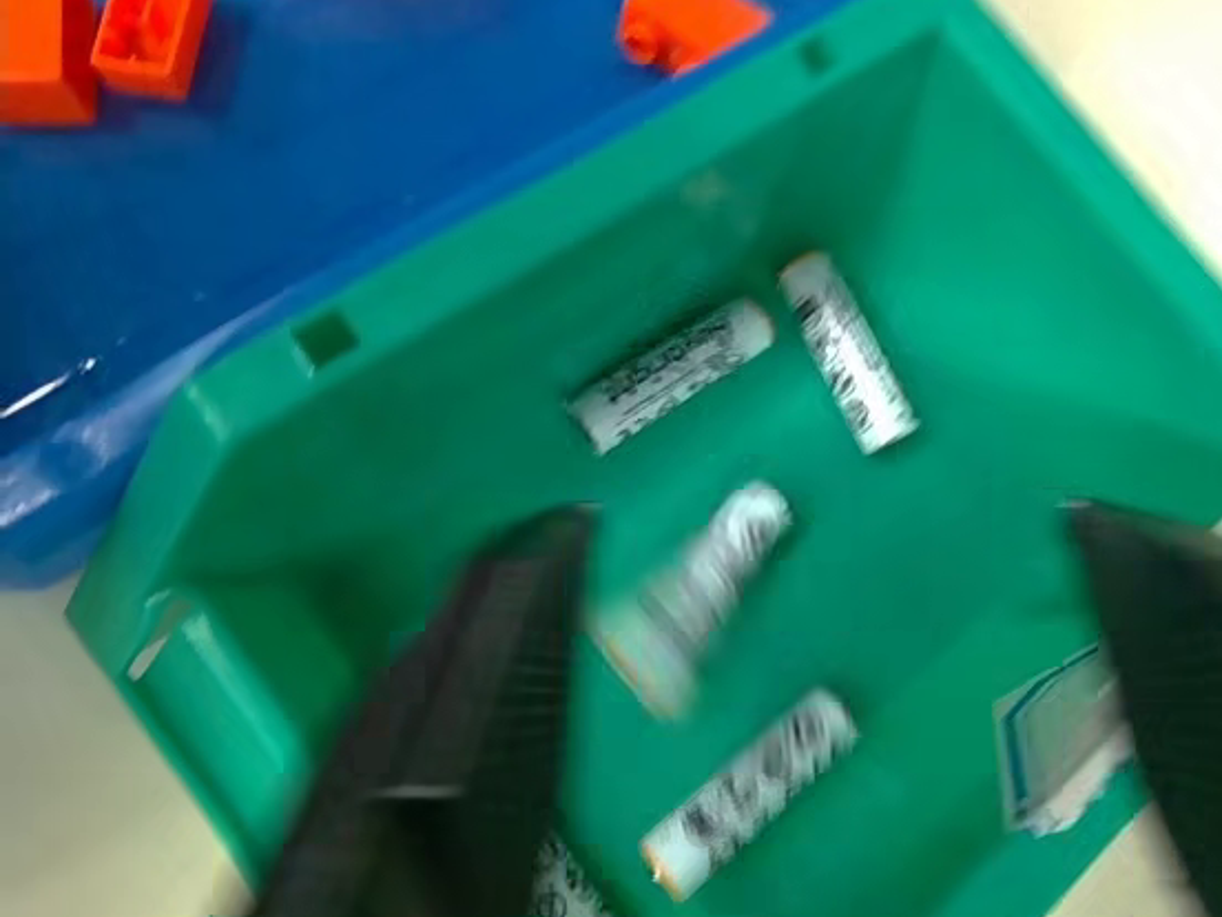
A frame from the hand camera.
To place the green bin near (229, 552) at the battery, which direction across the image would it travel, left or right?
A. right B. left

A. right

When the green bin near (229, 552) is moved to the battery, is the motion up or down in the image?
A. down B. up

A. down

